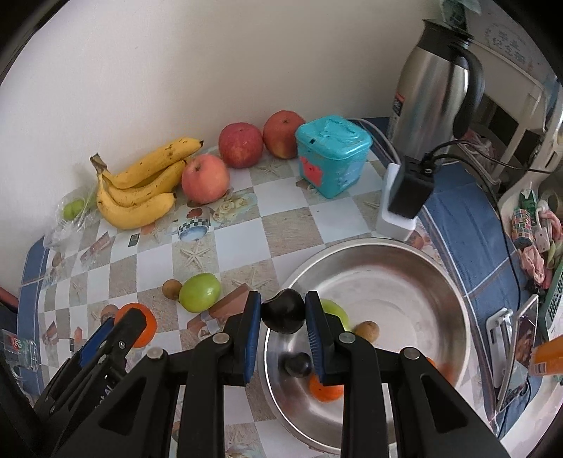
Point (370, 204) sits 283 mm from the camera.
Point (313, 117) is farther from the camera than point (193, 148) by 77 mm.
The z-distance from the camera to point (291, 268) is 249 mm.
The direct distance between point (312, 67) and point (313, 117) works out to 108 mm.
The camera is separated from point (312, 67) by 284 mm.
